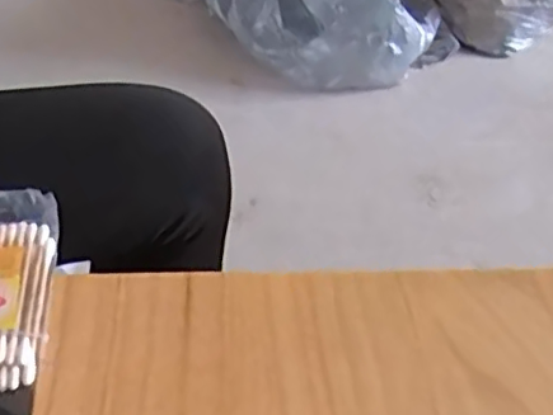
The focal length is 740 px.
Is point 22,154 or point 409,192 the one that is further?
point 409,192

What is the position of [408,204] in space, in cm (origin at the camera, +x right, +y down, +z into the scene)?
(19.9, -0.5, 112.9)

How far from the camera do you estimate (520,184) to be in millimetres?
1184

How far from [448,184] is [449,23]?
426 millimetres

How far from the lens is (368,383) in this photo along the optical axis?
31.1cm

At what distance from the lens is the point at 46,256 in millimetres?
330

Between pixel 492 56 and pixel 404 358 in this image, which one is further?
pixel 492 56

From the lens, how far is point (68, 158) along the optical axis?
1.485ft

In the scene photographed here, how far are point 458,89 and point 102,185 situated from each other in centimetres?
101.8

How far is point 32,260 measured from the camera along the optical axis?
32.6cm

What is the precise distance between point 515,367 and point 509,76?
118.0 cm

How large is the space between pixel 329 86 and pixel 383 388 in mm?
1030

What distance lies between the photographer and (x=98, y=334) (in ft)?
1.02

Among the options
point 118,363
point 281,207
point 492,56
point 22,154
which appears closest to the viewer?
point 118,363

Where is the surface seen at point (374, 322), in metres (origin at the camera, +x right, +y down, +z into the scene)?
(0.043, 0.050, 0.331)

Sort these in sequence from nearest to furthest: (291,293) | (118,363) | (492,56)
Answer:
(118,363), (291,293), (492,56)

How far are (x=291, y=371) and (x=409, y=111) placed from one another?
102.0 centimetres

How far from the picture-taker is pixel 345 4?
1214mm

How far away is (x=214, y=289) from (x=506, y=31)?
124.8 cm

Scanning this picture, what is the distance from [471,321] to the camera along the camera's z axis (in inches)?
13.30

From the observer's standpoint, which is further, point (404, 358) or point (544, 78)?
point (544, 78)

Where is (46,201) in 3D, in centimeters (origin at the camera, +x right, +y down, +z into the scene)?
(-11.2, -0.3, 35.7)

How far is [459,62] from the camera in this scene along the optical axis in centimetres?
140.4
